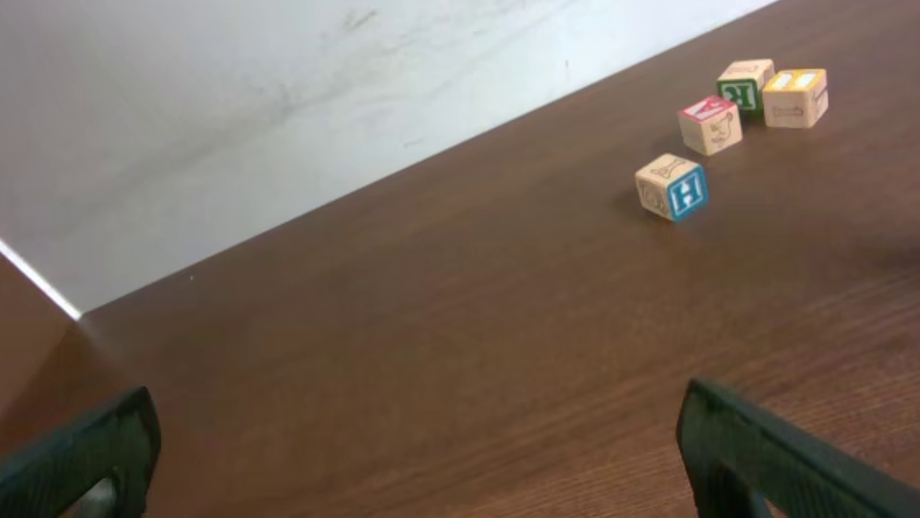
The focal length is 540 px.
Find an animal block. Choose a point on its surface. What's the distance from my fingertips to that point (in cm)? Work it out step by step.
Where the fingertips would meet: pixel (417, 412), depth ≈ 9.5 cm
Animal block: pixel (794, 91), depth ≈ 36.6 cm
Ahead = object depth − fingertip depth = 36.6 − 9.5 = 27.1 cm
Right of the fingertips ≈ 25.8 cm
Down from the fingertips ≈ -12.5 cm
Straight-line distance = √(ahead² + right² + down²) = √(27.1² + 25.8² + (-12.5)²) = 39.4 cm
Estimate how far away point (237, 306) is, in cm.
53.8
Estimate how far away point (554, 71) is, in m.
0.585
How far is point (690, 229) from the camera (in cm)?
34.6
